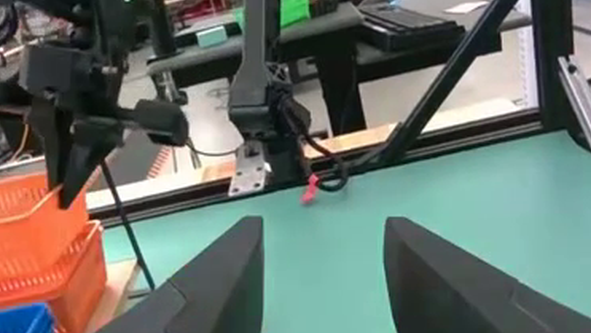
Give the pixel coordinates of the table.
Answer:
[450,227]

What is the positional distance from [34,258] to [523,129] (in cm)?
59.2

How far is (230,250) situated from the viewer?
87 mm

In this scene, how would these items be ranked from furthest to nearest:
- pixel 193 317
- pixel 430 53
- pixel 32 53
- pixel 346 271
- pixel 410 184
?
1. pixel 430 53
2. pixel 410 184
3. pixel 346 271
4. pixel 32 53
5. pixel 193 317

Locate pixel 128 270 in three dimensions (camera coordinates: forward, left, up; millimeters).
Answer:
(548, 179, -110)

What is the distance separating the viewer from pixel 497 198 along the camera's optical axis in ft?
1.887

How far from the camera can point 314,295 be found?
0.499 metres

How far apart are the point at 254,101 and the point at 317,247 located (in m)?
0.202

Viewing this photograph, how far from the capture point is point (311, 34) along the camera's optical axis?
1.022 meters

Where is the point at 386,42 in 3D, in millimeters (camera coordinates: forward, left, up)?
(1023, -180, 247)

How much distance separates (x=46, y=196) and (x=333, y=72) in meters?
0.726

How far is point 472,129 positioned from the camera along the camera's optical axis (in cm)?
70.9

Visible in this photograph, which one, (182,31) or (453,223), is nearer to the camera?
(453,223)

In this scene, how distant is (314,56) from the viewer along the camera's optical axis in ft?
3.444

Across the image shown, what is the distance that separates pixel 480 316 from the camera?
2.64 inches

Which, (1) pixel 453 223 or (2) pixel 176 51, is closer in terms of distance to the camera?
(1) pixel 453 223

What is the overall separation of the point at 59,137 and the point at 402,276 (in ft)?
1.324

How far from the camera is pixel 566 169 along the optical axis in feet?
1.947
